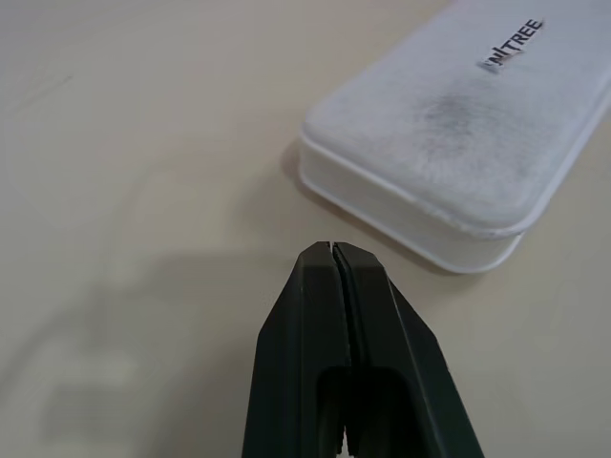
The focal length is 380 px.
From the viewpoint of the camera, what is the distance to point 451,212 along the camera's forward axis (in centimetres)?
11.4

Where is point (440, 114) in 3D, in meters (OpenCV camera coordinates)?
(0.047, -0.041, 0.131)

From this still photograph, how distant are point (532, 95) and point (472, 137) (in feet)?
0.116

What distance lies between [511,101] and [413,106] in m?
0.035

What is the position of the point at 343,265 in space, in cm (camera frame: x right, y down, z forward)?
(0.8, 0.7, 7.7)

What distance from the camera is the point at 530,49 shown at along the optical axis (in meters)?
0.153

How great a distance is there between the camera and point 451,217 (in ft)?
0.375

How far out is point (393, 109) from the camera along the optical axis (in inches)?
5.28

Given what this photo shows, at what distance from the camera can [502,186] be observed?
0.112 meters

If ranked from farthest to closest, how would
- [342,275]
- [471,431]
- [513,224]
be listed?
[513,224] → [342,275] → [471,431]

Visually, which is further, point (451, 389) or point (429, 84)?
point (429, 84)

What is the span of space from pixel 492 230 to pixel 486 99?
0.054 meters

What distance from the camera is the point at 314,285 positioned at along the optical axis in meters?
0.070

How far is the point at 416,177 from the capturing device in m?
0.116

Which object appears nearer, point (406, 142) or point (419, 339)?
point (419, 339)

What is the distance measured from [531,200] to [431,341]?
7.0 centimetres

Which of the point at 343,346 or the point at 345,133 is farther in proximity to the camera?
the point at 345,133

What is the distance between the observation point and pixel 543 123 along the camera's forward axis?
0.419ft

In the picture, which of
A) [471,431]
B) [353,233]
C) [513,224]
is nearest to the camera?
[471,431]

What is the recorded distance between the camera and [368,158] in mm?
123

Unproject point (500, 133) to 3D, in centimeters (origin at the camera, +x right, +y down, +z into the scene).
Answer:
(6.5, -3.3, 12.5)
